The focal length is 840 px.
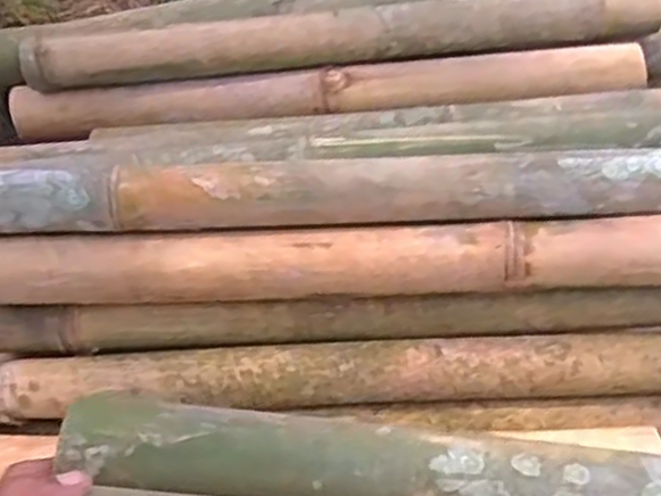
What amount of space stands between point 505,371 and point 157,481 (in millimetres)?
387

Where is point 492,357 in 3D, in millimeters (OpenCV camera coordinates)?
(144, 98, 743)

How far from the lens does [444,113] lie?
815 mm

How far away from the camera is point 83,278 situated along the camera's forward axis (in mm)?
744

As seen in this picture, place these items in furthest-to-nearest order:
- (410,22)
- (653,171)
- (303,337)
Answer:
(410,22), (303,337), (653,171)

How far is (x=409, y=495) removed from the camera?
43.6 centimetres

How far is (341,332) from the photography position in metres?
0.77

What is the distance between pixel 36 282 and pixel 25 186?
8.6 centimetres

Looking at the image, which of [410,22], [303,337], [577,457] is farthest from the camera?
[410,22]

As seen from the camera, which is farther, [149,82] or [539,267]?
[149,82]

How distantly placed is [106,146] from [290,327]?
0.26 meters

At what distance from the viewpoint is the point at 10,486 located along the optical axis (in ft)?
1.25

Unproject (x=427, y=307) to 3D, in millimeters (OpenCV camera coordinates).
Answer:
(87, 54, 756)

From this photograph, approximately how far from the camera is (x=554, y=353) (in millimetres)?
740

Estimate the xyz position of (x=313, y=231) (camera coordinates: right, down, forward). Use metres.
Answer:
(-0.015, -0.014, 0.737)

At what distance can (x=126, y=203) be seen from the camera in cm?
72.1

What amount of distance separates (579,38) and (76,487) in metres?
0.74

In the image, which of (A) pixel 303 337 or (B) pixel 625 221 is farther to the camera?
(A) pixel 303 337

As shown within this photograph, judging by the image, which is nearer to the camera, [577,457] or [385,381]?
[577,457]

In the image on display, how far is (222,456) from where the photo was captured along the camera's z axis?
0.45 m

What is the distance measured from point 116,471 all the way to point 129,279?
0.32 meters

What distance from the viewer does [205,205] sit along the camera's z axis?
0.72m

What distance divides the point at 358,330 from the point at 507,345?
13.6 cm
